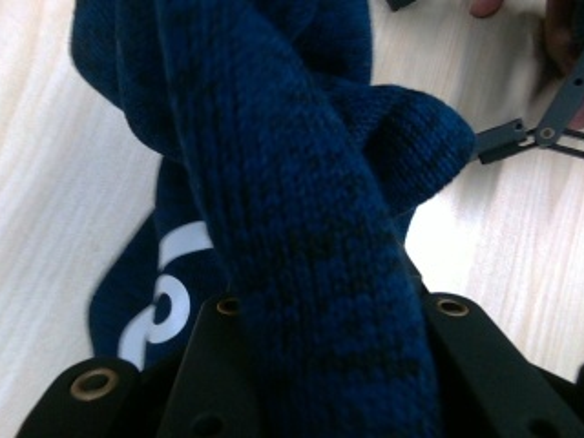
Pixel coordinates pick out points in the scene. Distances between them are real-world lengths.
The distance of the spot at pixel 274,188 from the spot at pixel 42,103 is about 0.172 meters.
The spot at pixel 291,207 lies at roughly 0.063 meters from the camera.
Of the spot at pixel 274,188 and the spot at pixel 59,79, the one in front from the camera's view is the spot at pixel 274,188.
The estimated distance from the spot at pixel 415,37 to the spot at pixel 291,207 is 0.209 meters.
From the viewpoint of this photo, the spot at pixel 230,119 is 0.064 meters away.
The range from the camera to the spot at pixel 292,316 is 0.063 meters.
